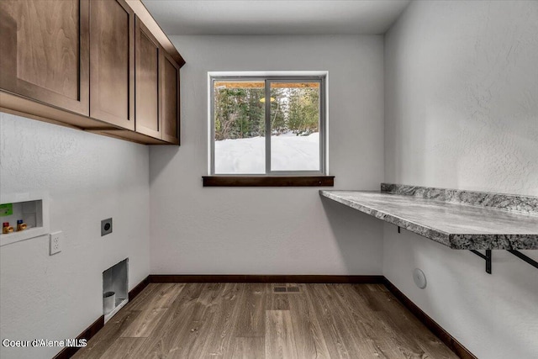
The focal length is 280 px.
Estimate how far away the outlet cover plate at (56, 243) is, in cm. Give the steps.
Edge pixels: (55, 231), (55, 254)
True size ~ 12.0 cm
Size in the image = 254 - 231 = 23 px
Distance = focal length * true size / size in the image = 280 * 12.0 / 23 = 146.1 cm
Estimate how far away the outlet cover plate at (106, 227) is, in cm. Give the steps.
Edge pixels: (106, 218), (106, 235)
True size ~ 11.5 cm
Size in the image = 235 - 218 = 17 px
Distance = focal length * true size / size in the image = 280 * 11.5 / 17 = 189.4 cm
